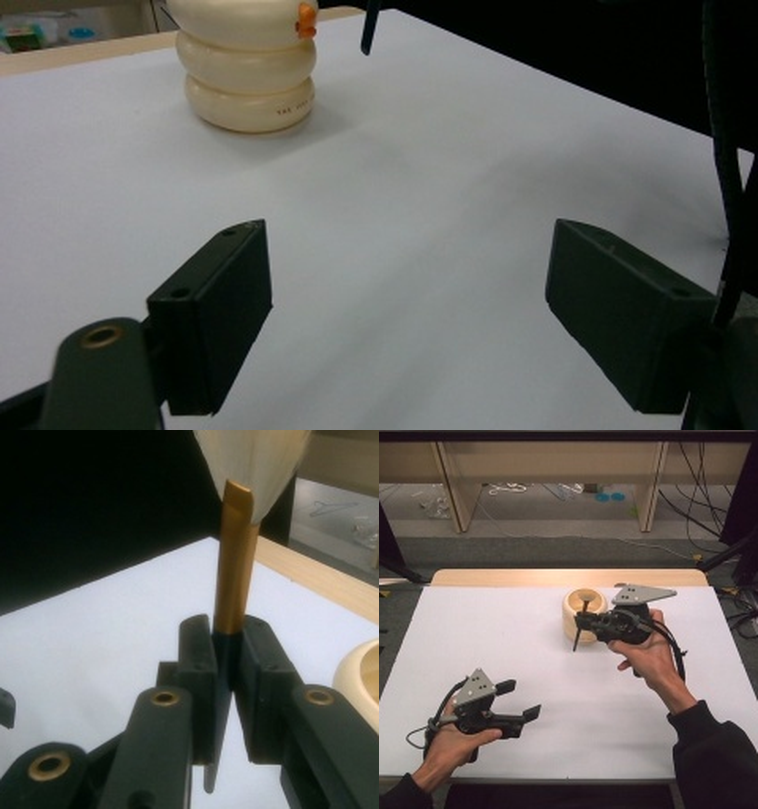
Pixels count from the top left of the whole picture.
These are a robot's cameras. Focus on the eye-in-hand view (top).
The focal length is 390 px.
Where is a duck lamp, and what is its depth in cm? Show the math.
Location: (250, 74)
Edge pixels: (184, 67), (314, 67)
Span in the image = 314 − 184 = 130 px
Physical span ≈ 9.2 cm
Depth = focal length × physical span / span in the image = 390 × 9.2 / 130 = 27.6 cm
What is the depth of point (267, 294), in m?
0.10
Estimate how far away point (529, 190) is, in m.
0.31
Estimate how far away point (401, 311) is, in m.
0.21
